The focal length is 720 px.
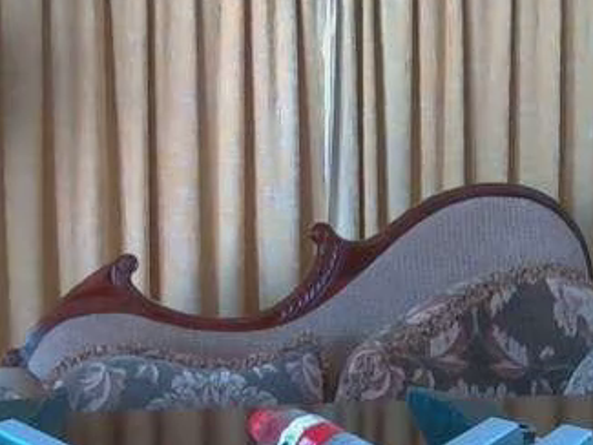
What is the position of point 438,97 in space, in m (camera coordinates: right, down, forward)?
(0.513, -0.458, 2.734)

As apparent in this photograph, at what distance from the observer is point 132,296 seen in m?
1.98

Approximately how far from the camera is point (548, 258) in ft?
6.94

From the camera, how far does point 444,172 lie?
275.0 cm

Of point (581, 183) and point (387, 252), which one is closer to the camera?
point (387, 252)

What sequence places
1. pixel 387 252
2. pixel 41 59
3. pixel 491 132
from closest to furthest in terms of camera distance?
pixel 387 252 < pixel 41 59 < pixel 491 132

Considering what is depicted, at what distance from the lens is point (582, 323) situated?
1.90 meters

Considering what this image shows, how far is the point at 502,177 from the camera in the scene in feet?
9.18

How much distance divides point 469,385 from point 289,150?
3.561 ft

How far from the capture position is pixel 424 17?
8.895 ft

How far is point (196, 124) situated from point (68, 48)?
1.699 feet

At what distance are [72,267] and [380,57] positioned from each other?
1.34m

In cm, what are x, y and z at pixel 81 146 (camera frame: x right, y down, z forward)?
(-75.4, -26.6, 245.1)

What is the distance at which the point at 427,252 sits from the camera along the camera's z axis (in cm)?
209.4

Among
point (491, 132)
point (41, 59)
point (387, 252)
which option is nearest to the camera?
point (387, 252)

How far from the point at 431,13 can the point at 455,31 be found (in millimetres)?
111

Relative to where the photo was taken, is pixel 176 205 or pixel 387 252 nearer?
pixel 387 252

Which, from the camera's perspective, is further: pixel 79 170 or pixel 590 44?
pixel 590 44

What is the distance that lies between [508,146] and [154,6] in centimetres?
139.8

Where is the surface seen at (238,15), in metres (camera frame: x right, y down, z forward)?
(-0.209, -0.730, 2.539)

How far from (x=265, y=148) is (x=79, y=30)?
0.77 m

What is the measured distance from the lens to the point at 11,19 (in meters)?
2.39

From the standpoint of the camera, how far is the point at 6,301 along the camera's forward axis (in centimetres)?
243.5
